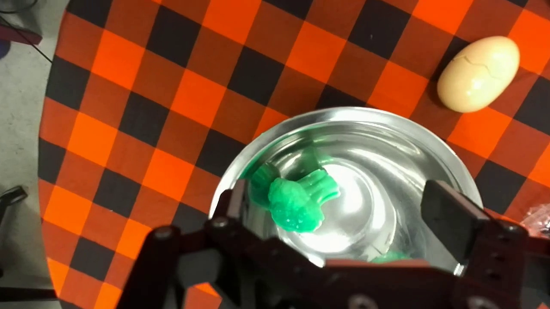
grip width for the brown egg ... 46mm
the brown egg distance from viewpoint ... 239mm
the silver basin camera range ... 210mm
